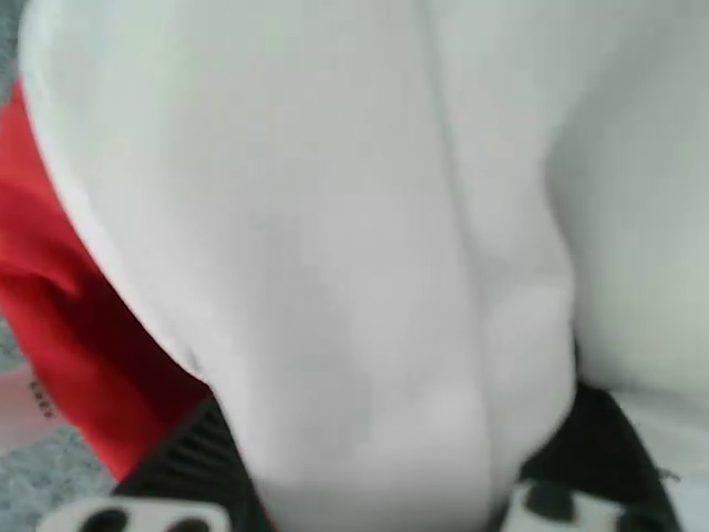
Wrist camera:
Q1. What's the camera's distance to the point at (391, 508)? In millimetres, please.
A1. Estimated at 110 millimetres.

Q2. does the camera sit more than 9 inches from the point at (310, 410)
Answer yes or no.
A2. No.

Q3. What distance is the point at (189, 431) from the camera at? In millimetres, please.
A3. The depth is 125 millimetres.

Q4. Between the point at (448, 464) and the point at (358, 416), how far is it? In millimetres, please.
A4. The distance is about 23 millimetres.

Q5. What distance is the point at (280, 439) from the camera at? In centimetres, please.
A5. Roughly 11.2 centimetres from the viewpoint.

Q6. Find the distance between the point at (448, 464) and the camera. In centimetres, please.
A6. Close to 11.2 centimetres.

